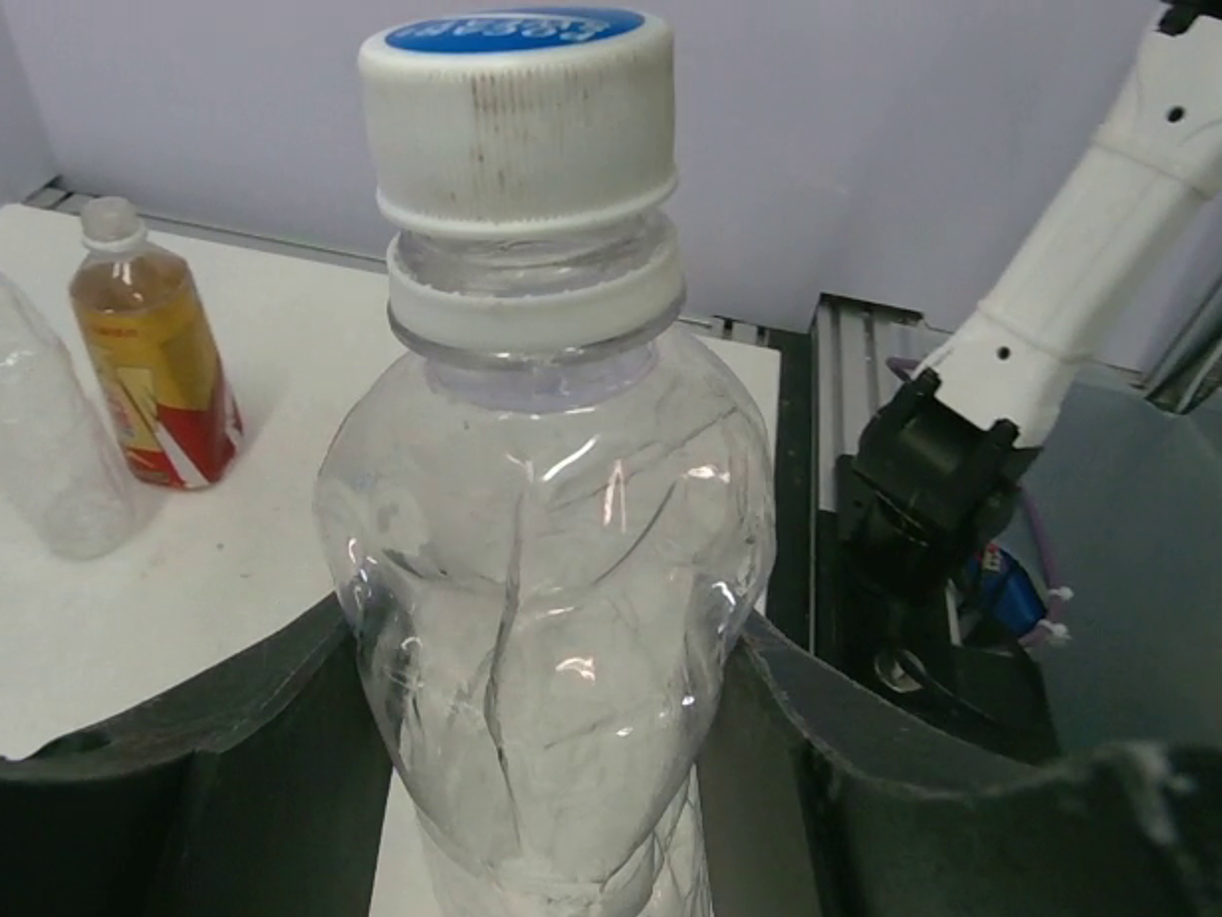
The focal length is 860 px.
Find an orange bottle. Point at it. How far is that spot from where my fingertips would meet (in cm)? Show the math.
Where the fingertips would meet: pixel (546, 584), depth ≈ 14.9 cm
Orange bottle: pixel (133, 296), depth ≈ 46.2 cm
Ahead = object depth − fingertip depth = 46.2 − 14.9 = 31.3 cm
Right of the fingertips ≈ -23.5 cm
Down from the fingertips ≈ -12.0 cm
Straight-line distance = √(ahead² + right² + down²) = √(31.3² + (-23.5)² + (-12.0)²) = 40.9 cm
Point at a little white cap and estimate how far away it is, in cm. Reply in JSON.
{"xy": [520, 98], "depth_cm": 6.8}
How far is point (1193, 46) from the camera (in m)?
0.35
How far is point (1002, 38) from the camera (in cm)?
59.7
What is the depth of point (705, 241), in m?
0.75
